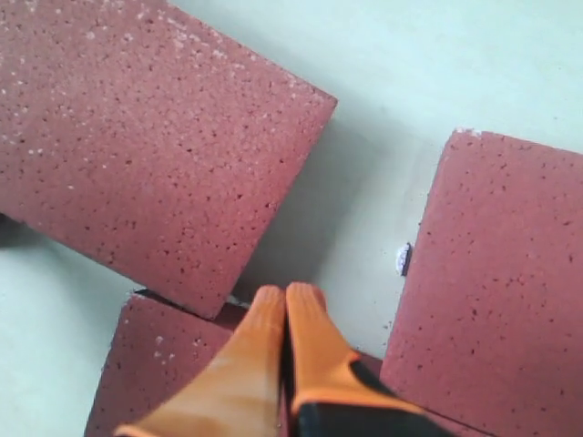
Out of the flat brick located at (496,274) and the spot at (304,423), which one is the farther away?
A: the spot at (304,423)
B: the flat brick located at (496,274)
B: the flat brick located at (496,274)
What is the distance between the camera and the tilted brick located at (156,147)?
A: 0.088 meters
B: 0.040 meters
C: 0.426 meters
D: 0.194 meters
D: 0.194 meters
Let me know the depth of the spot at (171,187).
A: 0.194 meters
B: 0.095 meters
A: 0.194 meters
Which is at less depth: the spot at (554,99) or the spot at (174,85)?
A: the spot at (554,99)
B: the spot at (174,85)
B: the spot at (174,85)
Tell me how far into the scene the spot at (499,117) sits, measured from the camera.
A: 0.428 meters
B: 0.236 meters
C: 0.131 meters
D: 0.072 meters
B: 0.236 meters
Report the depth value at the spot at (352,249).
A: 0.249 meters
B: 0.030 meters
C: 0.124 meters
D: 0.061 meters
A: 0.249 meters
